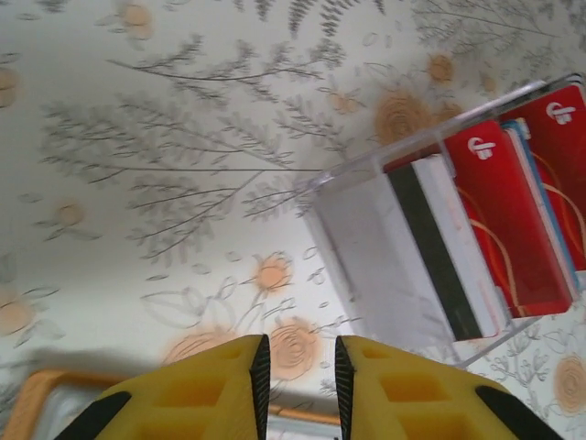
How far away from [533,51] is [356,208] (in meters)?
0.226

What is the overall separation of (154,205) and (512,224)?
15.8 cm

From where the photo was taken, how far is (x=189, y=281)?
15.8cm

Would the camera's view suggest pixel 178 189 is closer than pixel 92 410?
No

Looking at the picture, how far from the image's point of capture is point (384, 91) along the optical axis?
21.2 centimetres

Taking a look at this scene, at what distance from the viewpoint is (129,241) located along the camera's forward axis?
15.0cm

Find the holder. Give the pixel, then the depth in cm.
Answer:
[36,393], 12.9 cm

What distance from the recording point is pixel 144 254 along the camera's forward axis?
0.152 meters

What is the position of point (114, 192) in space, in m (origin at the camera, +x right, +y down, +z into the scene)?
(-0.077, -0.012, 0.150)

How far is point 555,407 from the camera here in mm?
244

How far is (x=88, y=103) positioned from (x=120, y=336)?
9.9cm

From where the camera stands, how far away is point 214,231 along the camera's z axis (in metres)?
0.165

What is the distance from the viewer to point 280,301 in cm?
17.4

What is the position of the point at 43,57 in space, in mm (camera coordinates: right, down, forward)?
(-103, -67, 144)

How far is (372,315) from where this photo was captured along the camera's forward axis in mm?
191

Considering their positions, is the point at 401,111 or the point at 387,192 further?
the point at 401,111

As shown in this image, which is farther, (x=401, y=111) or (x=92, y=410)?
(x=401, y=111)

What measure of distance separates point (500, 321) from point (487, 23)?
0.218m
